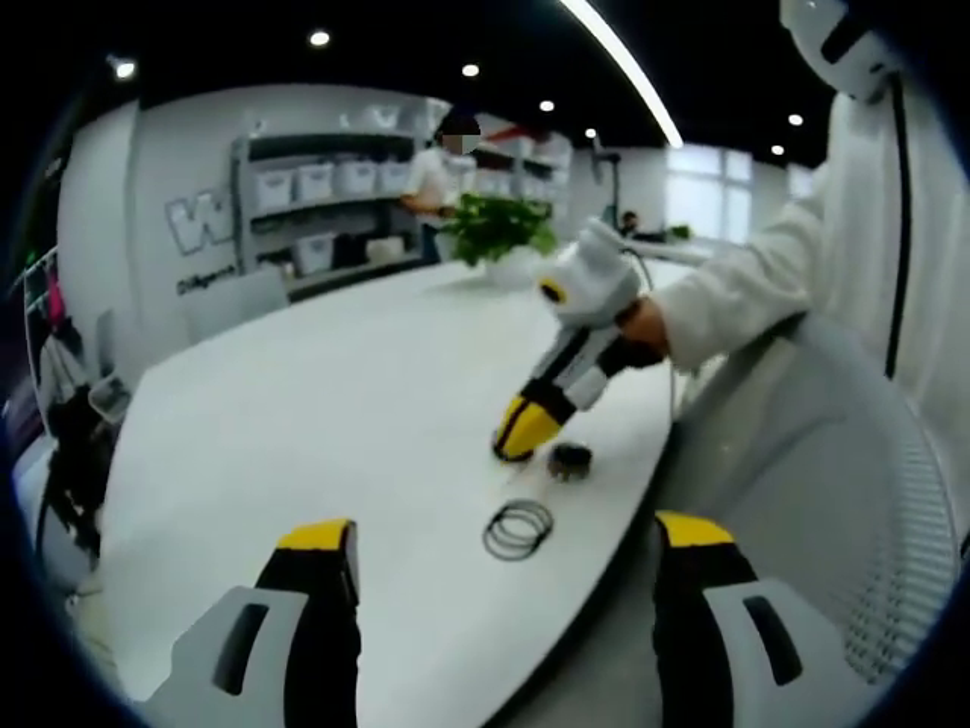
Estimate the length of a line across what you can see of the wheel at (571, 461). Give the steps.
Physical span ≈ 3.8 cm
Edges: (547, 461), (590, 461)
Span in the image = 590 - 547 = 43 px
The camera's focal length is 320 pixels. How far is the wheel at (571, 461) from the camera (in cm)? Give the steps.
Depth = focal length * physical span / span in the image = 320 * 3.8 / 43 = 28.3 cm
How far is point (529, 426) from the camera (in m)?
0.25
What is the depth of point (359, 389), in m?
0.44
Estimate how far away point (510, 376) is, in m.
0.46
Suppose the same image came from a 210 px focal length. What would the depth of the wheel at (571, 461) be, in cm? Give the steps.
Depth = focal length * physical span / span in the image = 210 * 3.8 / 43 = 18.6 cm
